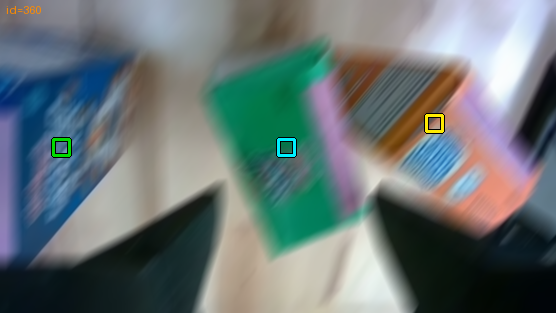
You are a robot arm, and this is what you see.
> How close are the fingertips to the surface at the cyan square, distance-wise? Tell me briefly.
2.4 cm, roughly.
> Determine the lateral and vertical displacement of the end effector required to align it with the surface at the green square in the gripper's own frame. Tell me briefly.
9.2 cm left and 2.0 cm up, roughly.
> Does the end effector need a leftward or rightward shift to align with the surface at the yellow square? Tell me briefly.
My answer: right.
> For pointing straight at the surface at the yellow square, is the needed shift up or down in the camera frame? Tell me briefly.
I'd say up.
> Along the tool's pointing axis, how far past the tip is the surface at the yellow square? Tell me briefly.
About 0.7 cm.
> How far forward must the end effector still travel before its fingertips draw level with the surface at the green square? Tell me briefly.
It's 0.6 cm.
